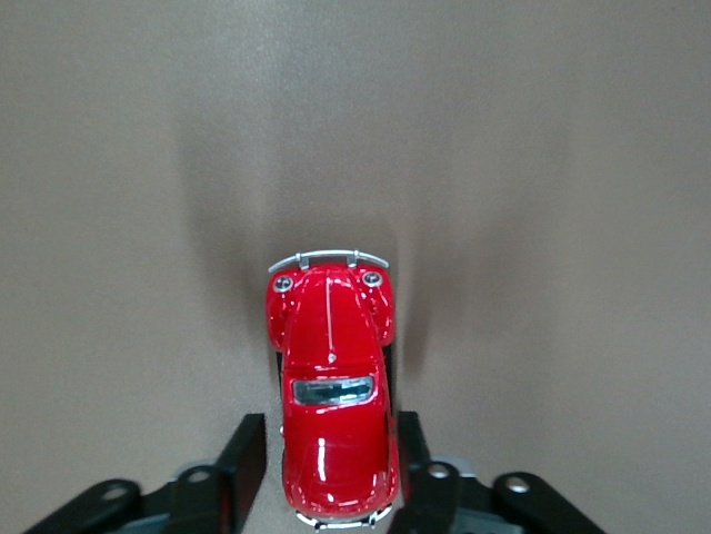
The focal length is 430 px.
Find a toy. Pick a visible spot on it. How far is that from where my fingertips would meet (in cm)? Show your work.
Where the fingertips would meet: pixel (331, 434), depth ≈ 16.4 cm
Toy: pixel (329, 310), depth ≈ 14.1 cm
Forward = object depth − fingertip depth = 14.1 − 16.4 = -2.3 cm
Right of the fingertips ≈ 0.1 cm
Down from the fingertips ≈ -4.9 cm
Straight-line distance = √(forward² + right² + down²) = √((-2.3)² + 0.1² + (-4.9)²) = 5.4 cm
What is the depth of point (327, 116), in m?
0.153
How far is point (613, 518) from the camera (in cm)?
19.7
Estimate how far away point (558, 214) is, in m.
0.165
